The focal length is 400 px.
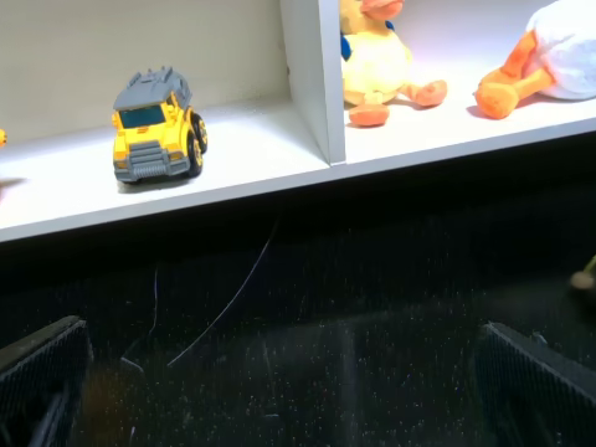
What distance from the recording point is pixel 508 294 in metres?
0.318

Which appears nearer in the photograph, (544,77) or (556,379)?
(556,379)

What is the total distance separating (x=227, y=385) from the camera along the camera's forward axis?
0.265 m

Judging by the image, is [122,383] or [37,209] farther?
[37,209]

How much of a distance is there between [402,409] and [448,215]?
219 millimetres

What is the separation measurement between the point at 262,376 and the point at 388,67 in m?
0.268

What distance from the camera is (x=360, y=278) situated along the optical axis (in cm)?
34.3

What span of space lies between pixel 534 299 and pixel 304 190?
0.823 feet

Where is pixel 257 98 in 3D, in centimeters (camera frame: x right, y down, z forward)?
(-4.7, -14.4, 46.1)

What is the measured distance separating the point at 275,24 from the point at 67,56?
219 mm

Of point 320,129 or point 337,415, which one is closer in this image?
point 337,415

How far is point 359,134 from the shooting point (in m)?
0.338

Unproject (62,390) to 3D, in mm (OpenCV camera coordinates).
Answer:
(-52, 37, 83)

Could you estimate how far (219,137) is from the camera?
1.234 feet

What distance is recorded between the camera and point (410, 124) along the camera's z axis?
0.345m

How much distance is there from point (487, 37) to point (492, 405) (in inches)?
16.74

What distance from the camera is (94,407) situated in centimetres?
25.5

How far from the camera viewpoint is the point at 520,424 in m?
0.083

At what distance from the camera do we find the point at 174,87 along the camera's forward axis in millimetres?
301

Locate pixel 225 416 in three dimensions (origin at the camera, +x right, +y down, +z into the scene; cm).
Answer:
(-4.6, 12.0, 24.6)

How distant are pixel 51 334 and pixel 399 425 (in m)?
0.215

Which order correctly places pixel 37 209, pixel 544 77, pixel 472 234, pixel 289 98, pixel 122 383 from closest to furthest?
pixel 122 383 < pixel 37 209 < pixel 544 77 < pixel 472 234 < pixel 289 98

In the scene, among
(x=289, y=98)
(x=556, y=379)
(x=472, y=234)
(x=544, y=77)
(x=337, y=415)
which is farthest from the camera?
(x=289, y=98)
